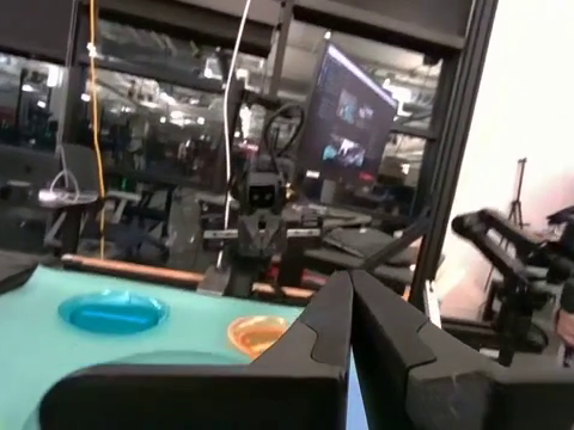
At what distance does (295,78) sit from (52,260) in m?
2.881

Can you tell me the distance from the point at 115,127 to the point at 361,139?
268.4 centimetres

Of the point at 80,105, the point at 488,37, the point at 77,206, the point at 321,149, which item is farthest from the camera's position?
the point at 80,105

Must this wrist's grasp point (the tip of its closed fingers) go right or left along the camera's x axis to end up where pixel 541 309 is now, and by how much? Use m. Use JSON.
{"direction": "right", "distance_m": 0.537}

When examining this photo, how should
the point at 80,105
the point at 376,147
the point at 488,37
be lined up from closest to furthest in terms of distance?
the point at 488,37 → the point at 376,147 → the point at 80,105

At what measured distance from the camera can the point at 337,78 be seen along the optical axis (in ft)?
3.642

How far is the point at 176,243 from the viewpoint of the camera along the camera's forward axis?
3.475m

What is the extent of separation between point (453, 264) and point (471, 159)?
0.970 meters

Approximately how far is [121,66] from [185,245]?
1.592 meters

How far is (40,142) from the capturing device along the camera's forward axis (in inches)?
129.89

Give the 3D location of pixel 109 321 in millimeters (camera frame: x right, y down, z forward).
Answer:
(-264, 160, 591)

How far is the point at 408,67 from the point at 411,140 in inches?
24.58

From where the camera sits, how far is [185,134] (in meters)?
3.429

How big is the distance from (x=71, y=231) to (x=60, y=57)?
1581mm

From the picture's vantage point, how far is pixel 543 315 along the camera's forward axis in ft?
2.654

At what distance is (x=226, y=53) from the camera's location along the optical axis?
3.331 meters

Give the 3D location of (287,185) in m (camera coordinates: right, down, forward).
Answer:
(0.002, -0.046, 0.613)

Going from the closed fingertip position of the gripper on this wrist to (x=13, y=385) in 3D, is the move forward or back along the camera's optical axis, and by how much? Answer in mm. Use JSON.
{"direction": "forward", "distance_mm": 306}

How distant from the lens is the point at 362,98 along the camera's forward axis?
1.288 meters

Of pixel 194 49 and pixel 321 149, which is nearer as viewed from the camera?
pixel 321 149

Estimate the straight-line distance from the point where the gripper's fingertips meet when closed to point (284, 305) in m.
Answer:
0.685

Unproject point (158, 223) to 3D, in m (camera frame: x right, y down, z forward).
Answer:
(-1.116, 0.079, 3.452)

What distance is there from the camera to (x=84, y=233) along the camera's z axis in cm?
235.1

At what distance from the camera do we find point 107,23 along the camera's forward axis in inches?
127.73

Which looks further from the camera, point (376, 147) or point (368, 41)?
point (368, 41)

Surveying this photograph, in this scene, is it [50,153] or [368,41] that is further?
[368,41]

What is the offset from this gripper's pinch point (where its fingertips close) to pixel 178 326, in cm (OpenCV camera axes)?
(-18.5, 15.5, 50.6)
